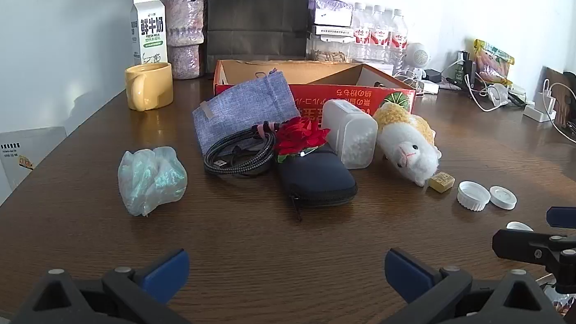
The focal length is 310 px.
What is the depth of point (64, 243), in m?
0.23
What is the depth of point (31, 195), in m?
0.28
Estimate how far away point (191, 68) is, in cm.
74.6
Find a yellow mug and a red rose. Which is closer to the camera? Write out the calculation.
Yellow mug: at (148, 83), depth ≈ 50.6 cm
Red rose: at (299, 133), depth ≈ 30.7 cm
Comparison: 30.7 < 50.6
Answer: red rose
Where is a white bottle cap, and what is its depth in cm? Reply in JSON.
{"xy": [503, 198], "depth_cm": 30.8}
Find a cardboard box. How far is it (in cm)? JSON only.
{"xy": [359, 78], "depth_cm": 67.3}
